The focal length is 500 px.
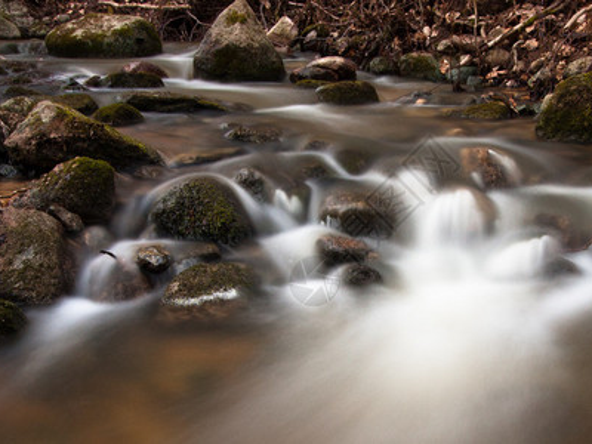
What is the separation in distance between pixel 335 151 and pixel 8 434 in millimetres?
3987

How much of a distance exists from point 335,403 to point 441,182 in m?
2.73

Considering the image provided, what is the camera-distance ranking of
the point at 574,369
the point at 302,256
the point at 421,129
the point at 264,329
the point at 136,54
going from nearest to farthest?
1. the point at 574,369
2. the point at 264,329
3. the point at 302,256
4. the point at 421,129
5. the point at 136,54

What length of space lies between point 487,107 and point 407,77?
340cm

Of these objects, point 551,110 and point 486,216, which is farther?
point 551,110

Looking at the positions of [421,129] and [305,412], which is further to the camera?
[421,129]

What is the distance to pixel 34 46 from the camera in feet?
41.7

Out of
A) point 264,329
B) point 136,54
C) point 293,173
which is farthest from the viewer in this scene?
point 136,54

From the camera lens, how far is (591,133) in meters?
5.29

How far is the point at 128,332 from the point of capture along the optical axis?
333 cm

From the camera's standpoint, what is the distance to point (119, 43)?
11.7 meters

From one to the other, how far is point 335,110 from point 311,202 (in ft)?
10.9

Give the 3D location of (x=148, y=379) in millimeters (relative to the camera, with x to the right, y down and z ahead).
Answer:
(-773, 853, 2858)

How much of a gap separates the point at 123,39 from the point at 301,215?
356 inches

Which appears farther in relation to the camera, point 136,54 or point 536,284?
point 136,54

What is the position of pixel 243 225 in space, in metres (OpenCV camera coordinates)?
(-0.40, 0.03, 4.19)

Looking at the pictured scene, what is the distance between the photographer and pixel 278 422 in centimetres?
259

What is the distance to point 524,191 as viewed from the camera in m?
4.64

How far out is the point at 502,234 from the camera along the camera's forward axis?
413 cm

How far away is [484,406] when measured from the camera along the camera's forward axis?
2.52 metres

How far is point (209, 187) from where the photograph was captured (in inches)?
165

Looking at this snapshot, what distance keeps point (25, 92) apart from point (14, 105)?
2616 millimetres

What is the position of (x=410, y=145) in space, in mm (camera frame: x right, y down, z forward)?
(1390, -915, 5842)
